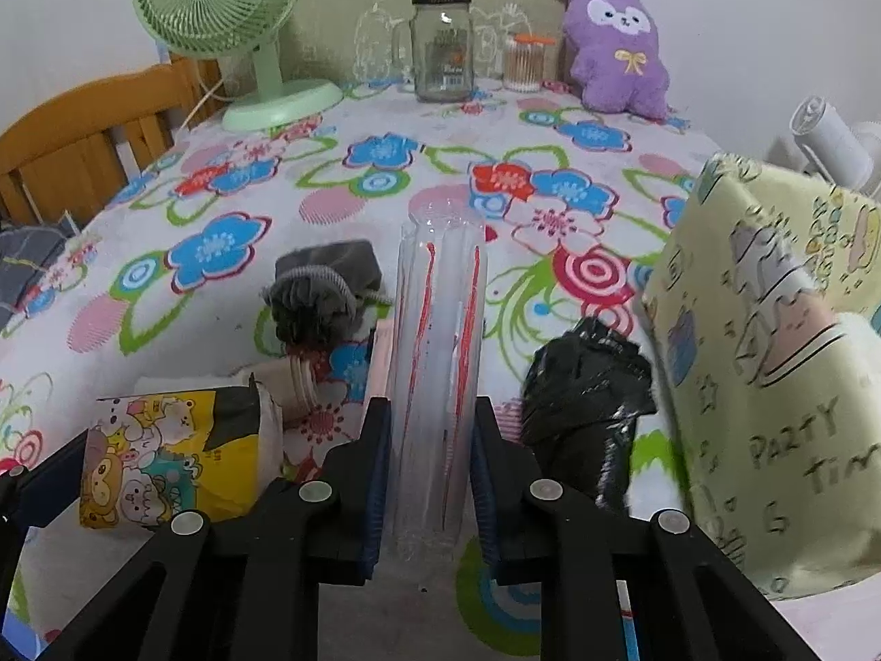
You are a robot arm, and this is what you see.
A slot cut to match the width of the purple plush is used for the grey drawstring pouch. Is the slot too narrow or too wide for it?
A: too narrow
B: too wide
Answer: B: too wide
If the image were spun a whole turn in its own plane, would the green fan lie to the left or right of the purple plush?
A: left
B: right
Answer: A: left
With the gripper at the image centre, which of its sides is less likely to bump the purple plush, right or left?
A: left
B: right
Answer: A: left
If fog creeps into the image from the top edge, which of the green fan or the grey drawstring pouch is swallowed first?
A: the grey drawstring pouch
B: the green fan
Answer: B: the green fan
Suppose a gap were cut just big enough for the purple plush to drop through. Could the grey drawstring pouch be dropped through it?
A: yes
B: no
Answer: A: yes
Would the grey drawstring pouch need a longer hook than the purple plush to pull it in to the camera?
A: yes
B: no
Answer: B: no
